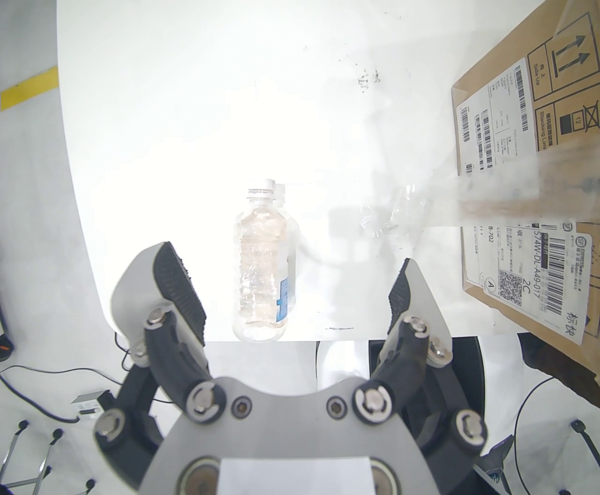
Of point (x=406, y=76) and point (x=80, y=287), the shallower in depth is point (x=406, y=76).
Seen from the camera, point (x=511, y=256) lies at a depth of 19 cm.
The distance of point (x=406, y=76) from point (x=161, y=202) is about 33 cm.
Looking through the camera, point (x=141, y=218) is about 30 cm away.
Comparing point (x=60, y=354) and point (x=403, y=205), the more distant object is point (x=60, y=354).
The Euclidean distance from point (x=80, y=287) to point (x=60, y=354) measures 47 cm.
